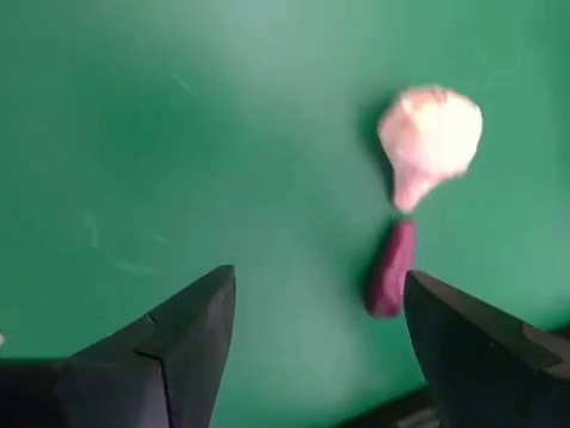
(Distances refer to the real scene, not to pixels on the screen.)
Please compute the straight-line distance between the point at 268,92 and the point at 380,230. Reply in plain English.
~9.8 cm
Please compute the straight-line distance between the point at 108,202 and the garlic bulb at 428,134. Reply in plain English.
~14.6 cm
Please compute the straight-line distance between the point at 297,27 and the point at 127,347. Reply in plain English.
~15.7 cm
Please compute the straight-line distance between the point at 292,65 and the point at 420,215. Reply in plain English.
~11.1 cm
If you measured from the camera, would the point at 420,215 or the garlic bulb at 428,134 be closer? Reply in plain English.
the garlic bulb at 428,134
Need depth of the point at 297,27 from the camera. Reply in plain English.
The point at 297,27 sits about 17.3 cm away.
